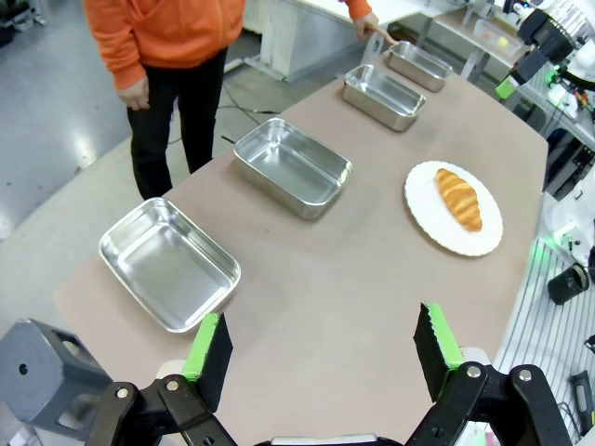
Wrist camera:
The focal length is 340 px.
### What's the depth to pixel 280,125? Give it in cm.
About 58.7 cm

### How far is pixel 541,42 away from pixel 33,268? Give it in cm.
About 196.4 cm

### What is the depth value of pixel 541,42? Give it in cm.
About 36.3 cm

